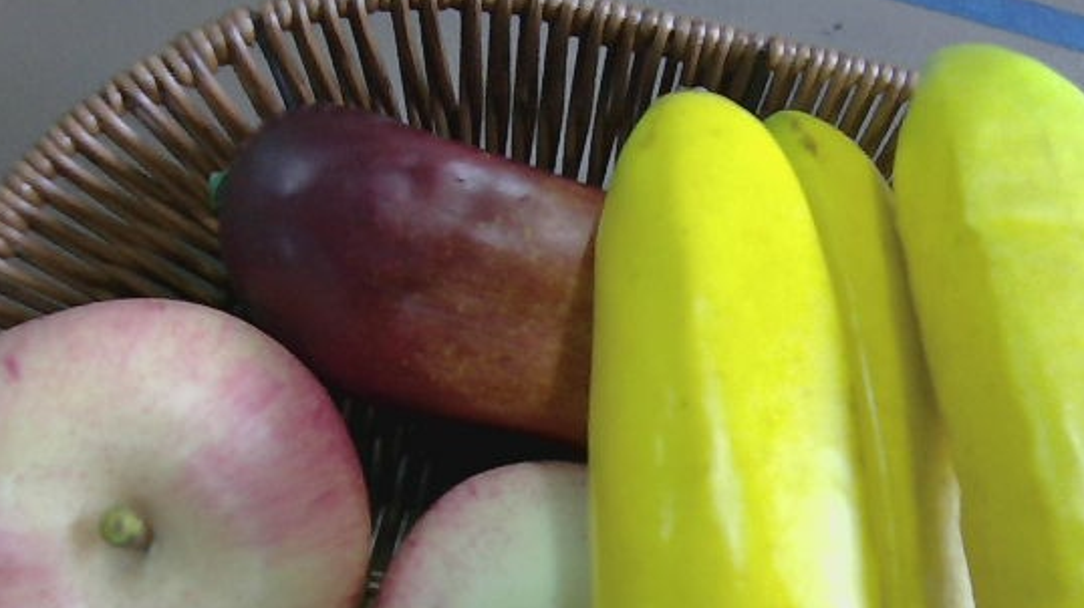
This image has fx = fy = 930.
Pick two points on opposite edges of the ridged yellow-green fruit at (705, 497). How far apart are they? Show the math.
True size ≈ 3.9 cm
Edges: (592, 495), (860, 501)
Size in pixels = √((860 - 592)² + (501 - 495)²) = 268 px
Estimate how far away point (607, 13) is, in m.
0.197
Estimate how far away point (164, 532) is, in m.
0.152
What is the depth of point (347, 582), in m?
0.168
